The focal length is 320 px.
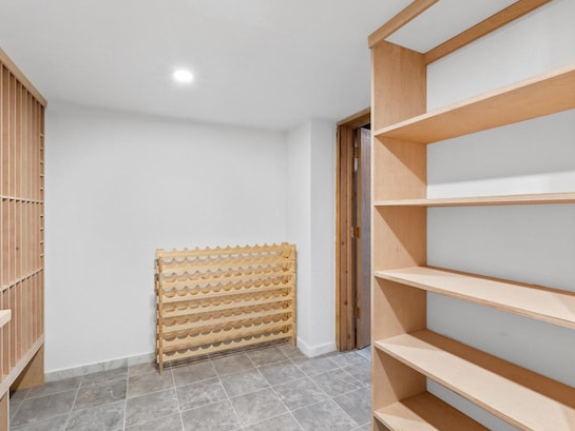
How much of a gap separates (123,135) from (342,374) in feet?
9.13

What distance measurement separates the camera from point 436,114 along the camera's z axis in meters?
1.23

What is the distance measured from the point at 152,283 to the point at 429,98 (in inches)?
105

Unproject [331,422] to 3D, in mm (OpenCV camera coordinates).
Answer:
(289, 1342, 2070)

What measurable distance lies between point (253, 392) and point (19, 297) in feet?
5.64

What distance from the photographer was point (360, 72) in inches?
78.9

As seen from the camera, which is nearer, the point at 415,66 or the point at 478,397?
the point at 478,397

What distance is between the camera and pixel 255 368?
277 cm

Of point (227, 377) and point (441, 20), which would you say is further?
point (227, 377)

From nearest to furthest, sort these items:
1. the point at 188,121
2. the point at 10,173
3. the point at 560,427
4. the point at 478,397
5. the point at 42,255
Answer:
the point at 560,427, the point at 478,397, the point at 10,173, the point at 42,255, the point at 188,121

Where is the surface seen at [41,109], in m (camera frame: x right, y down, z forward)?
(-1.92, -0.83, 2.51)

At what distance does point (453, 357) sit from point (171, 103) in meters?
2.55

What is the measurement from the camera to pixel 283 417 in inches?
83.3

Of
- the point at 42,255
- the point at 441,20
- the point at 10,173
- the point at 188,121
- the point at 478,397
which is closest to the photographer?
the point at 478,397

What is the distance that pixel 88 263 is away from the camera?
2707mm

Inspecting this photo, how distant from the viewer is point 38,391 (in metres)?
2.45

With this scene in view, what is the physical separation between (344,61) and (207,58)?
797 millimetres

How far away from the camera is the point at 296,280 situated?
326 centimetres

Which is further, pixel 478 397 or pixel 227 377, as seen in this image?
pixel 227 377

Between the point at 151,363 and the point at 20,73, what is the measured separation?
2.43 metres

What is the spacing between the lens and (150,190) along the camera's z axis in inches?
115

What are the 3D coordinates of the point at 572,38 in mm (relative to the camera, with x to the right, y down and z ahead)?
(1016, -632, 1118)

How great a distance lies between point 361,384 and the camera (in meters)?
2.51
